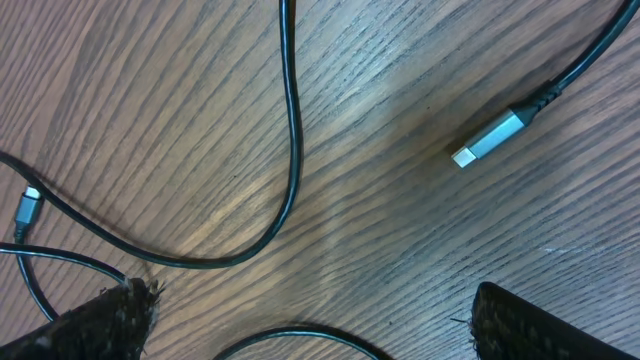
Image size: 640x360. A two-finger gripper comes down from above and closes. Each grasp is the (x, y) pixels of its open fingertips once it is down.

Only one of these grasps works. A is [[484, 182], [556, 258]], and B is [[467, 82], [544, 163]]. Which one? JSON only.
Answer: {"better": "B", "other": "misses"}

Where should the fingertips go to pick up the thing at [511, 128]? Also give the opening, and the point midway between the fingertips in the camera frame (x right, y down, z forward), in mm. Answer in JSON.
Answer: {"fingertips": [[475, 95], [526, 157]], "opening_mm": 32, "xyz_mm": [72, -21, 127]}

